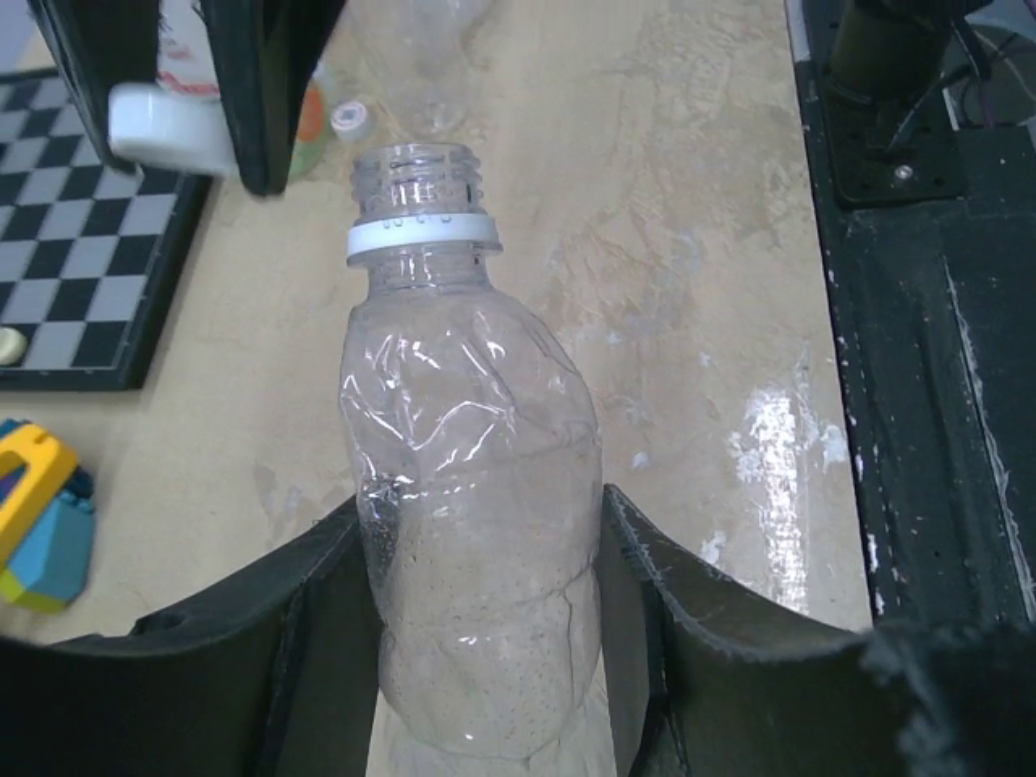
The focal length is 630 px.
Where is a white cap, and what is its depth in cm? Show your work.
Pixel: (159, 128)
Endpoints: (167, 166), (180, 95)
Apparent size = √((180 - 167)² + (166 - 95)²) = 72 px
Real size ≈ 1.6 cm
Depth = focal length · real size / apparent size = 630 · 1.6 / 72 = 14.0 cm
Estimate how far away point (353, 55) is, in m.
0.524
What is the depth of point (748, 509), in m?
0.323
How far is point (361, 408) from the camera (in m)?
0.112
